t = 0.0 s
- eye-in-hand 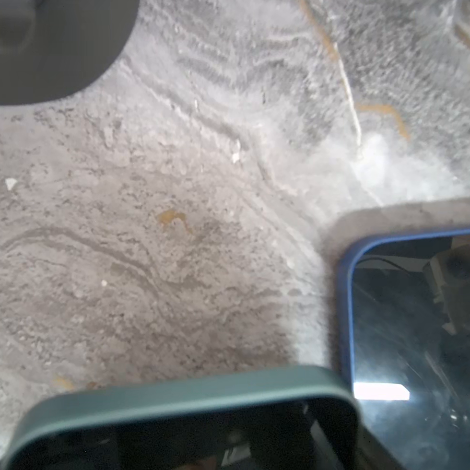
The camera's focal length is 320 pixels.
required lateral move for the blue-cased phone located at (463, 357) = right
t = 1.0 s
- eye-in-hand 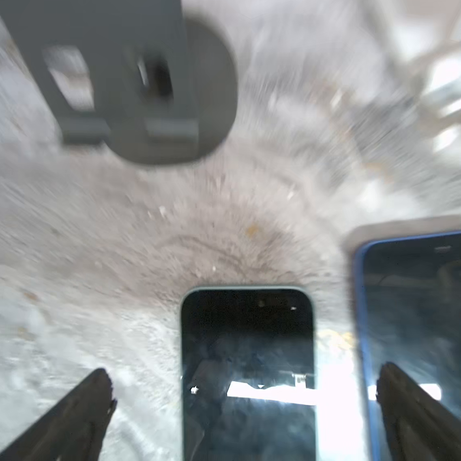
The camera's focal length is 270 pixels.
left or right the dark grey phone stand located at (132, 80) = left
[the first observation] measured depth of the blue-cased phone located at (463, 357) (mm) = 100
